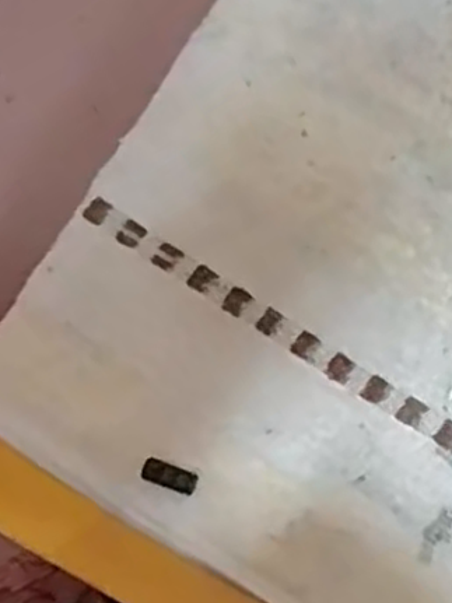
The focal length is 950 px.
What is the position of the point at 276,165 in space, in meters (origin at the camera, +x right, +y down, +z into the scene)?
(0.022, -0.058, 0.408)

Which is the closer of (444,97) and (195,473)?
(195,473)

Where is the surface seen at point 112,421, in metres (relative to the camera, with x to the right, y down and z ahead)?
(-0.044, 0.048, 0.382)

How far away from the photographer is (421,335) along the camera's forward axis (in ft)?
1.231

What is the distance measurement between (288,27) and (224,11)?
0.099ft

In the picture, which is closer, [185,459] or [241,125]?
[185,459]

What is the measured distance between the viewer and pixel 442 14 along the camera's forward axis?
1.371 ft

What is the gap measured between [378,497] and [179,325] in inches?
4.22

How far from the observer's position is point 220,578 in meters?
0.358

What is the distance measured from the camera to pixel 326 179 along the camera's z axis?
40.3cm

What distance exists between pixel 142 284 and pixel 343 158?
3.96 inches

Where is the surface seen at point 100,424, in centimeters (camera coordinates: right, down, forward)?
(-4.9, 4.9, 38.2)

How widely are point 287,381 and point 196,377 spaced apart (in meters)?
0.037

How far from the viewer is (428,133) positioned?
40.2cm

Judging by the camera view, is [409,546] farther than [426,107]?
No

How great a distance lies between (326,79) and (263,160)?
0.151 feet

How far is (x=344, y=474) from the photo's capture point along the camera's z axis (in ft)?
1.190

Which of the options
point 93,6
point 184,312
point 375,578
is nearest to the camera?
point 375,578

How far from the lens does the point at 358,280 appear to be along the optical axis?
387 mm

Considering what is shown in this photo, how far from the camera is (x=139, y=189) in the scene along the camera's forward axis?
0.411 metres

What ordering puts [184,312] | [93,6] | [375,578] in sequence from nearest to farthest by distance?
[375,578] < [184,312] < [93,6]

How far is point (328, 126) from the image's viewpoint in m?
0.410

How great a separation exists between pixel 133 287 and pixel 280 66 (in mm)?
116
